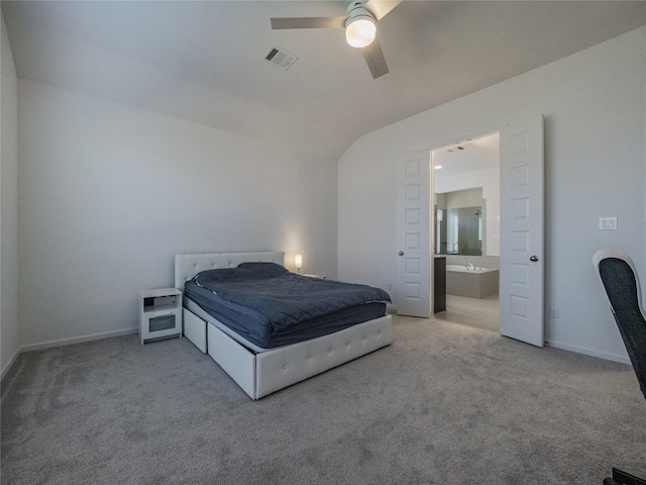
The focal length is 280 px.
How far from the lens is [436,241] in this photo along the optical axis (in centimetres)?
780

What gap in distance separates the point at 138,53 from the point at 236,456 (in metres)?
3.49

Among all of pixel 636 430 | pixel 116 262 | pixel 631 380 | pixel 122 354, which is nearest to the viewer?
pixel 636 430

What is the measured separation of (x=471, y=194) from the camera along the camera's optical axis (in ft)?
23.8

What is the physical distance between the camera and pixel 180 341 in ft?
10.3

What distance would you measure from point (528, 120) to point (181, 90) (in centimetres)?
394

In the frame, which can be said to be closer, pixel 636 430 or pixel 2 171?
pixel 636 430

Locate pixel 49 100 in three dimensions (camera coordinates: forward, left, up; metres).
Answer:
(2.89, 2.81, 1.46)

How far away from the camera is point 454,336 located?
327 centimetres

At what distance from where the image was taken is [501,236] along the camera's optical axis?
3283 millimetres

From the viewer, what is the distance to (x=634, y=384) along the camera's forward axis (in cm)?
215

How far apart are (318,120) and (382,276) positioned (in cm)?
268

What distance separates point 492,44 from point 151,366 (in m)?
4.31

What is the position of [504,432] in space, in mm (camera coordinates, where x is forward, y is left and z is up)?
(1639, -1057, -1110)

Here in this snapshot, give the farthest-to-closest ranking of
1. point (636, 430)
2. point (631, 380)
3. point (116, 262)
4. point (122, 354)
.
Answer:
point (116, 262)
point (122, 354)
point (631, 380)
point (636, 430)

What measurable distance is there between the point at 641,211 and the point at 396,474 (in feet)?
9.99

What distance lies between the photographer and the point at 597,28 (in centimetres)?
248

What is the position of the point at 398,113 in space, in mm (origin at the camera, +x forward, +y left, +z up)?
(4141, -1109, 1897)

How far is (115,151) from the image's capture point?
326cm

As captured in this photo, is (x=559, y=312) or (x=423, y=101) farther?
(x=423, y=101)

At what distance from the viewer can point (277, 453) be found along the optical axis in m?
1.49

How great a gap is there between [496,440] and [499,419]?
21cm

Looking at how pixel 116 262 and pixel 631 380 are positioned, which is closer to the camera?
pixel 631 380
